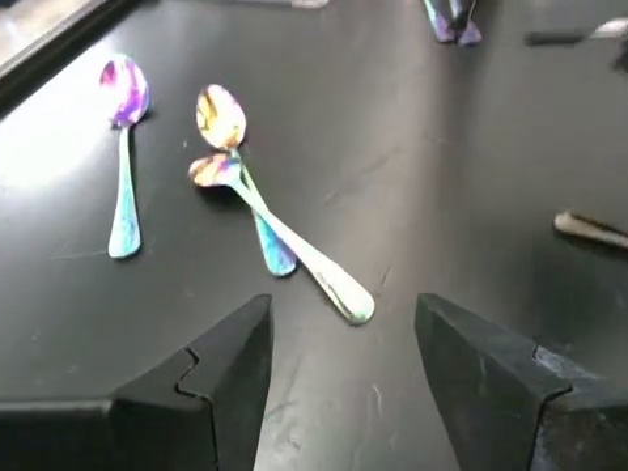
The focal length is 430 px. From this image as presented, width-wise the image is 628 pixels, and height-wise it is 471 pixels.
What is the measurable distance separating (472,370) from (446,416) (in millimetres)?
18

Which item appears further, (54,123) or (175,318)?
(54,123)

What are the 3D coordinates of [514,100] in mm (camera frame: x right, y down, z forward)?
(149, -101, 317)

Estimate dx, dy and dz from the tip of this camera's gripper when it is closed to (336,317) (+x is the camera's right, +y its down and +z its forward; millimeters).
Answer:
(4, 23, 113)

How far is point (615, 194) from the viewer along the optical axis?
10.03 inches

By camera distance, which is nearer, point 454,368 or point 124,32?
point 454,368

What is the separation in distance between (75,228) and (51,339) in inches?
3.22

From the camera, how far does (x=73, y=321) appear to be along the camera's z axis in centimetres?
23.5

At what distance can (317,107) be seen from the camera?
1.095ft

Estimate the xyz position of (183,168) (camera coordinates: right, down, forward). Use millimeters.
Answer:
(-95, -49, 307)

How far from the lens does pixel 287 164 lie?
11.72 inches

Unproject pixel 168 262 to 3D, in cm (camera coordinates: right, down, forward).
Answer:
(-8.8, 1.6, 25.5)

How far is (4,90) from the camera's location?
389 mm

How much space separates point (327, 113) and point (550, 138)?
0.517 ft

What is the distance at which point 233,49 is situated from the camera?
40.3 centimetres

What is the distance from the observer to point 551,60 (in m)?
0.342

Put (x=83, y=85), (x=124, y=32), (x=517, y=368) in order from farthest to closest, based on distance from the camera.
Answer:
(x=124, y=32), (x=83, y=85), (x=517, y=368)

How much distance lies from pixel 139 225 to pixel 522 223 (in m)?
0.238

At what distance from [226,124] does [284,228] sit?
0.338 ft

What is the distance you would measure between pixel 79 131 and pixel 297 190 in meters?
0.203

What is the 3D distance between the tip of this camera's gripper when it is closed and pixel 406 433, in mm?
104

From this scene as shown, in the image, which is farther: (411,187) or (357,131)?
(357,131)

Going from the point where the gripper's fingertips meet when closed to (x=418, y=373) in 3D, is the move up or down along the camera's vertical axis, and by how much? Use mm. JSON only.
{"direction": "down", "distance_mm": 45}

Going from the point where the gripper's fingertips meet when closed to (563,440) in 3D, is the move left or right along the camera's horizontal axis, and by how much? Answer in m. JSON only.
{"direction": "right", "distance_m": 0.024}

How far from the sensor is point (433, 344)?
94 millimetres

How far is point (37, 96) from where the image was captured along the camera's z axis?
0.388m

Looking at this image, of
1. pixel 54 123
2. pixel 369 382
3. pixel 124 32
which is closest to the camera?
pixel 369 382
